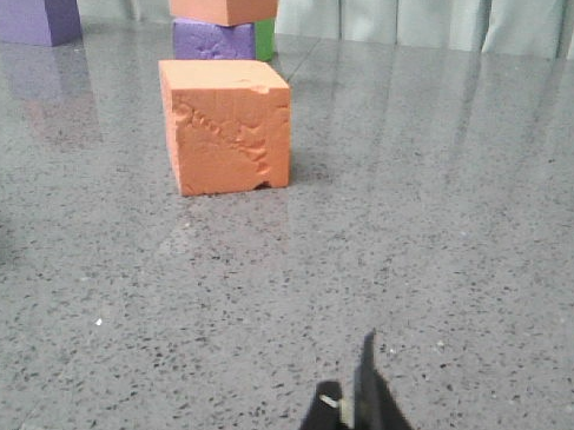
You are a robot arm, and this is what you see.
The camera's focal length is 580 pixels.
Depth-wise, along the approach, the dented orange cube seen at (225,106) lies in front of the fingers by 21.9 cm.
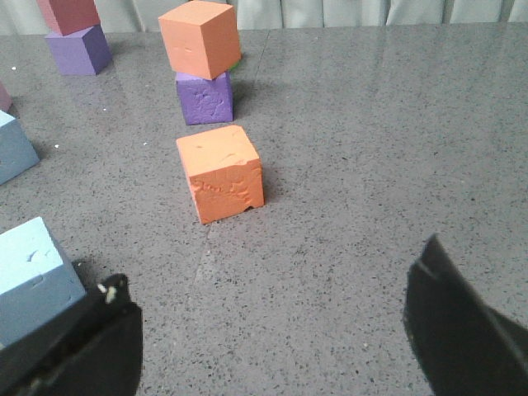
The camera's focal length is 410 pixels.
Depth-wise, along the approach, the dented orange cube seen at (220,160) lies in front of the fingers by 23.7 cm.
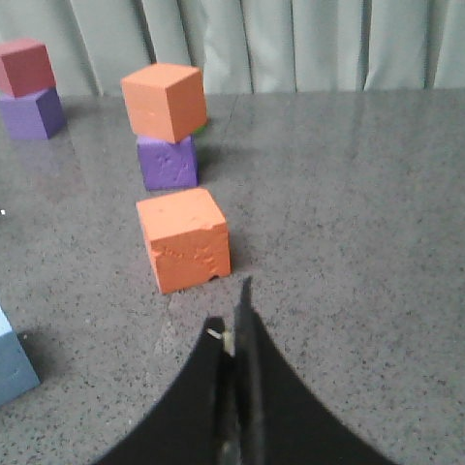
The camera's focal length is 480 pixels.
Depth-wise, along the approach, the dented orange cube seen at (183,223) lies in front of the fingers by 25.7 cm.
